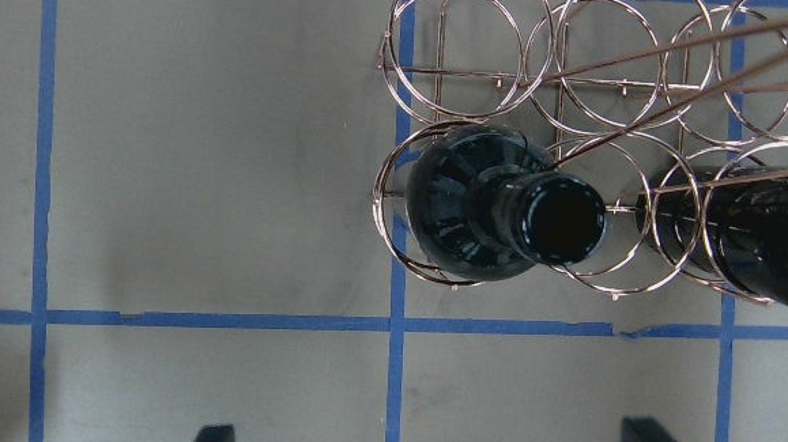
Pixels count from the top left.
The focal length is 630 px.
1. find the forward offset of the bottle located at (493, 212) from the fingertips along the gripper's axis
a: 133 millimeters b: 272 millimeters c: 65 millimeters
c
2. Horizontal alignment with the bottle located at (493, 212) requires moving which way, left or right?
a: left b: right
b
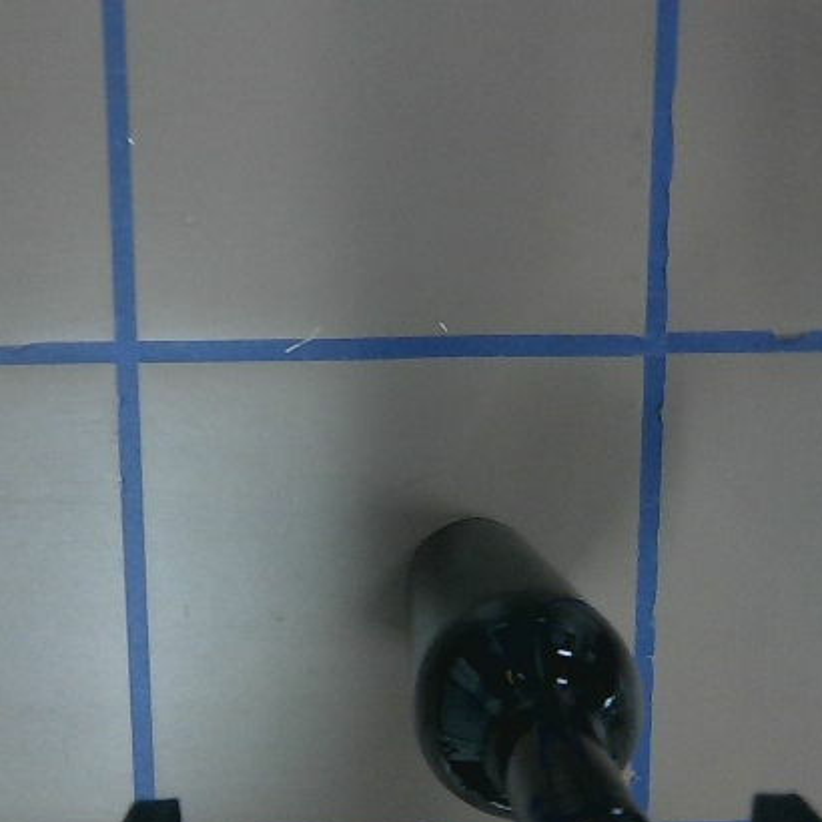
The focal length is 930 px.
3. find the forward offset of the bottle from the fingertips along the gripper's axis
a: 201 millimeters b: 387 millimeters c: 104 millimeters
c
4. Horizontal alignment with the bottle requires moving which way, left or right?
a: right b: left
a
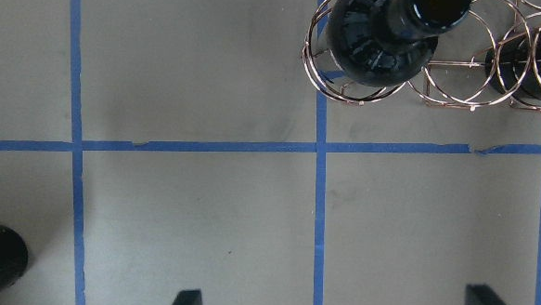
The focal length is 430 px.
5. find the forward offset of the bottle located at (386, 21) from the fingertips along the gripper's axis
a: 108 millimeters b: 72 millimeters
b
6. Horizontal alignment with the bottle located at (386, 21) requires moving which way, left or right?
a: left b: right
b
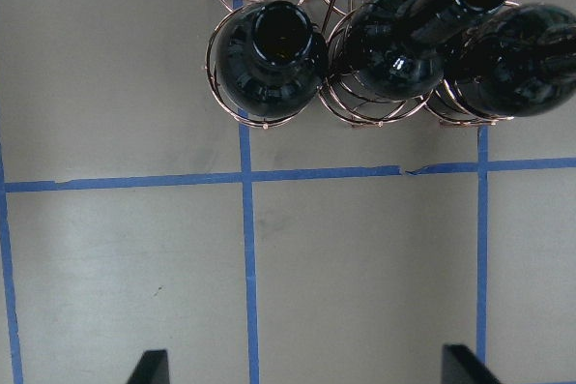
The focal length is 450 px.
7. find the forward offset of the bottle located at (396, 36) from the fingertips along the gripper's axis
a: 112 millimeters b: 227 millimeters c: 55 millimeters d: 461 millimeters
a
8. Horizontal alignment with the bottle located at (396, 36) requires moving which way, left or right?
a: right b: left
a
